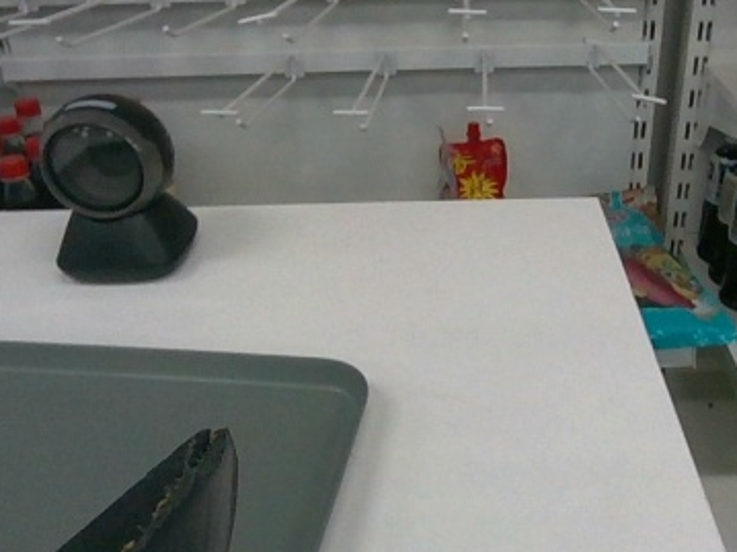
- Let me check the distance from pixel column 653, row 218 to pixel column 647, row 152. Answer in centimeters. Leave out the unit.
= 9.9
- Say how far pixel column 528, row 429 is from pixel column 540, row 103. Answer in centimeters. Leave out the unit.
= 76.1
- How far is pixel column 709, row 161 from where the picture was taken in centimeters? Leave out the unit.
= 114.2
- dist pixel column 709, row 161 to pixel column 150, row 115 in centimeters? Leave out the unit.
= 83.7
